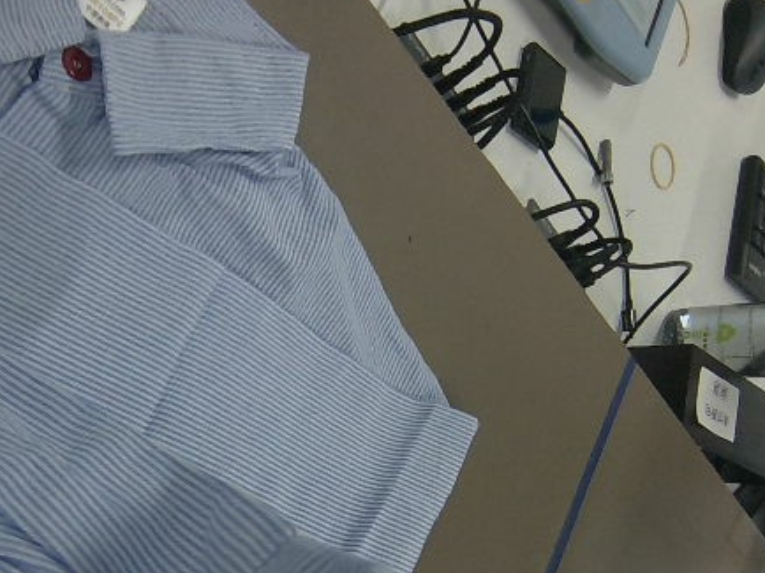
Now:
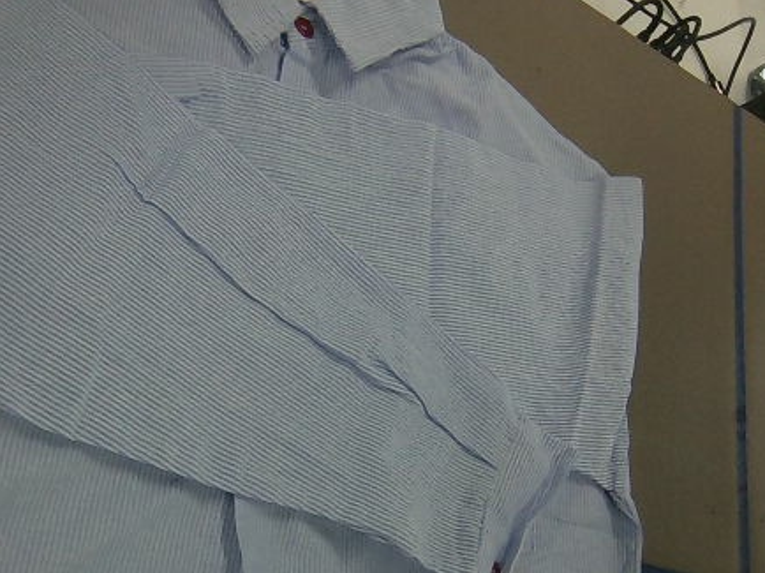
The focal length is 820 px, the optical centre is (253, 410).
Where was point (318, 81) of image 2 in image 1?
[66, 146]
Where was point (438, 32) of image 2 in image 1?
[282, 146]
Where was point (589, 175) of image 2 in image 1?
[419, 391]
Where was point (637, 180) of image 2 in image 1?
[472, 421]
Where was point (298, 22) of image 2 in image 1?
[70, 53]
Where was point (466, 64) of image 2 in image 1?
[309, 199]
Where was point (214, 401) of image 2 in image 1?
out of view
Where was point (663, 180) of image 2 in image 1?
[510, 424]
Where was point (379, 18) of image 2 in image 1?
[199, 94]
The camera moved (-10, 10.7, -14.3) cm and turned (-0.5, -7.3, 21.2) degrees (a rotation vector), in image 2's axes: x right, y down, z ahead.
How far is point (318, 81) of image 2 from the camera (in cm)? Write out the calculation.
In image 1: (66, 146)
Lens distortion: small
With the camera's turn undone = (66, 146) rotated by (0.5, 7.3, -21.2) degrees = (89, 210)
Disparity in x = 89 - 318 = -229 px
Pixels from centre = 89 - 253 = -164 px
Depth = (focal length × move right - pixels from centre × move ahead) / disparity = (820 × (-10) - (-164) × (-14.3)) / (-229) = (-8200 - 2345.2) / (-229) = -10545.2 / (-229) = 46.0 cm
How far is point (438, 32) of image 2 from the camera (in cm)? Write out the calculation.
In image 1: (282, 146)
Lens distortion: small
With the camera's turn undone = (282, 146) rotated by (0.5, 7.3, -21.2) degrees = (285, 125)
Disparity in x = 285 - 438 = -153 px
Pixels from centre = 285 - 253 = 32 px
Depth = (focal length × move right - pixels from centre × move ahead) / disparity = (820 × (-10) - 32 × (-14.3)) / (-153) = (-8200 - (-457.6)) / (-153) = -7742.4 / (-153) = 50.6 cm
